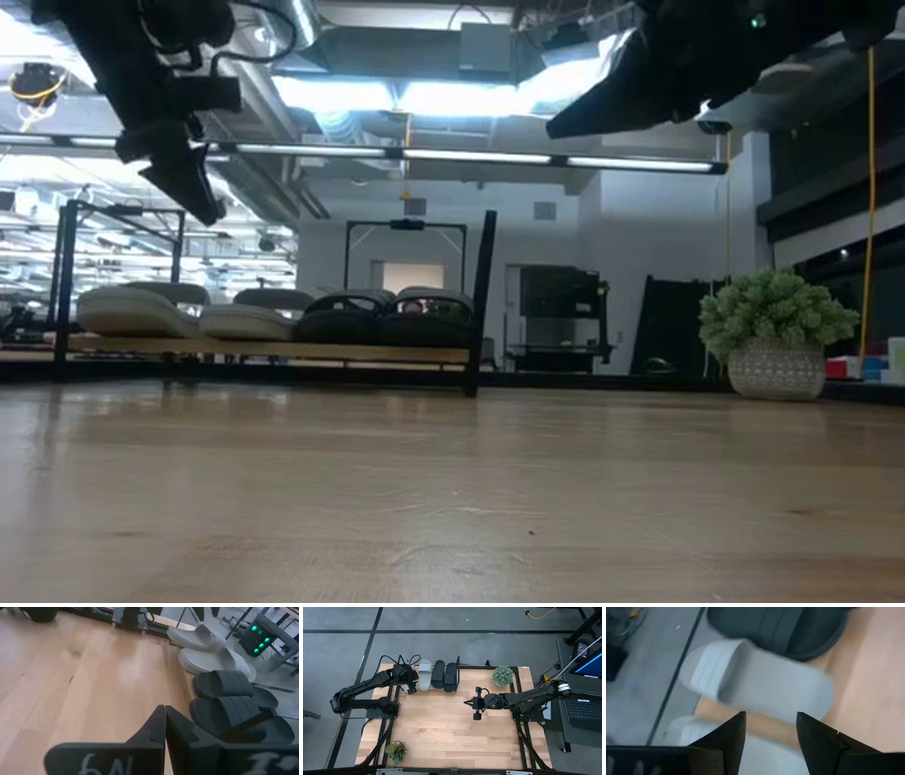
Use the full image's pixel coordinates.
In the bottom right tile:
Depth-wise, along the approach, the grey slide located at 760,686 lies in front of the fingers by 11.2 centimeters.
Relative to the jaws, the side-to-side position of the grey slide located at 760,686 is 0.5 centimeters to the left.
